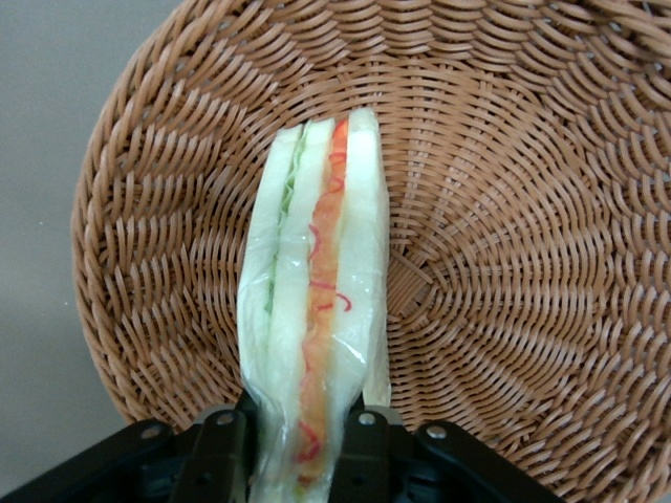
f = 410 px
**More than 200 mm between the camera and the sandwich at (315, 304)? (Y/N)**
N

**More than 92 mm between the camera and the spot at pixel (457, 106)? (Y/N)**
Y

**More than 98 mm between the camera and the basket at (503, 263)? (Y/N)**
Y

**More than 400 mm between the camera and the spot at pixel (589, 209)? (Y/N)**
N

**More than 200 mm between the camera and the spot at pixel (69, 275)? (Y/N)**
Y

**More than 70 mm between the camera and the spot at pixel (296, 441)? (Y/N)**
Y

